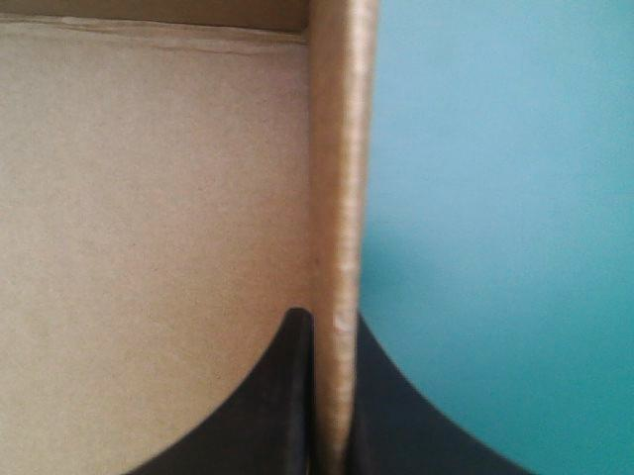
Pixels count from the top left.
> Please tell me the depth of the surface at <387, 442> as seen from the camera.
6.6cm
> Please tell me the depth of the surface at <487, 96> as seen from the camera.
17.6cm
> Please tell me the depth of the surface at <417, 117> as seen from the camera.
17.5cm
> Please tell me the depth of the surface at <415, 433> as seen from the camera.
6.9cm
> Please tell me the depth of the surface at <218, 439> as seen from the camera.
6.7cm
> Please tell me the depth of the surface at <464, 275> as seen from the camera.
18.3cm
